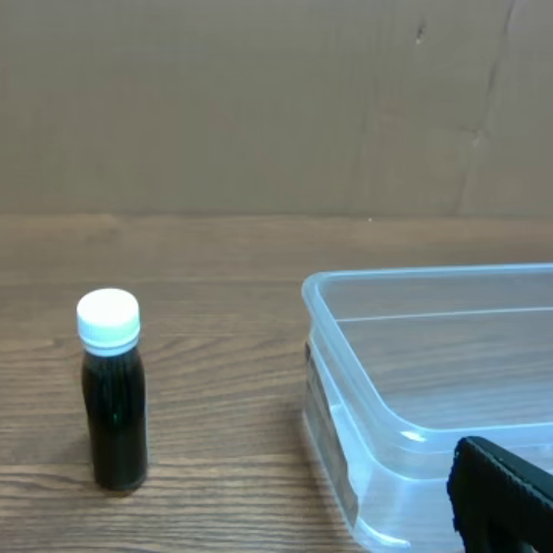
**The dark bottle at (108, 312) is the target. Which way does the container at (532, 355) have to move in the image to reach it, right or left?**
Left.

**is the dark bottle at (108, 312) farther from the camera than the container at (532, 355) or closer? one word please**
Closer.

